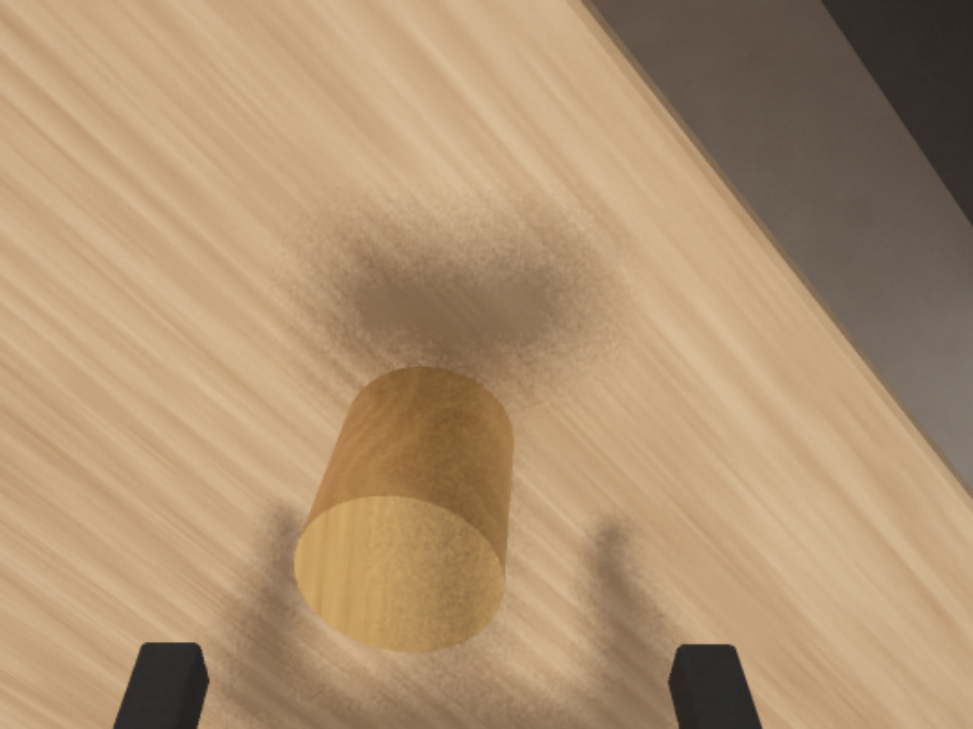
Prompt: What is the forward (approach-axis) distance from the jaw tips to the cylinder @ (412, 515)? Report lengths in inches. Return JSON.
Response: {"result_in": 1.4}

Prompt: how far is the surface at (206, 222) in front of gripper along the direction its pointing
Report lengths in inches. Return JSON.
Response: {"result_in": 3.7}

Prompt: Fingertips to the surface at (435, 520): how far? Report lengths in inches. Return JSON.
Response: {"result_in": 1.4}

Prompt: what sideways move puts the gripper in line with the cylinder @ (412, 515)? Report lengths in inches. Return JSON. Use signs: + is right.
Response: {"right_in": -0.2}

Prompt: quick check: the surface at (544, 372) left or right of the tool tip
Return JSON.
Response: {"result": "right"}

